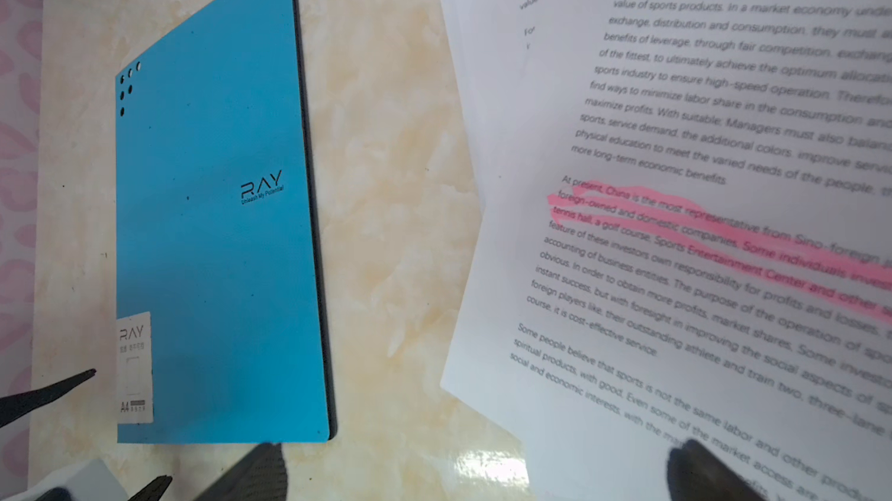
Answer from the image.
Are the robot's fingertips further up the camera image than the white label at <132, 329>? no
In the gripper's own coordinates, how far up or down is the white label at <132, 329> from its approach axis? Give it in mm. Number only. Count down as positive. 129
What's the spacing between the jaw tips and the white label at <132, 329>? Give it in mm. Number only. 378
